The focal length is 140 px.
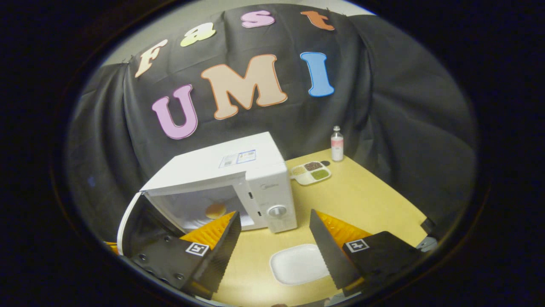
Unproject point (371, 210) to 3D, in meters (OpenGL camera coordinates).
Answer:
(0.309, -0.190, -0.314)

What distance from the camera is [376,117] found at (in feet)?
2.137

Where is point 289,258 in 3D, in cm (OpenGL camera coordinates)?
(4.3, -29.2, -25.2)

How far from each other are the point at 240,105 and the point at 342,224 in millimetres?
634

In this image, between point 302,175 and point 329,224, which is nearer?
point 329,224

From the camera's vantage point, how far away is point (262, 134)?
0.471m

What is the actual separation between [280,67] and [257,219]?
0.712 metres

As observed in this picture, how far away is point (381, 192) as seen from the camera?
357 millimetres

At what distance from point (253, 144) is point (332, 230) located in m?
0.328

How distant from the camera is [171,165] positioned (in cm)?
35.8

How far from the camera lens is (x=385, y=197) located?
328 mm

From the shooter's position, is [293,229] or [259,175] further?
[293,229]

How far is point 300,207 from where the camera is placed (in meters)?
0.425

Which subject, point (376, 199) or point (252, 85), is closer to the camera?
point (376, 199)

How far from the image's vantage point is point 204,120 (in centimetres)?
58.1

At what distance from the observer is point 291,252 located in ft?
0.888

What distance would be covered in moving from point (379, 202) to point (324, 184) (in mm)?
235
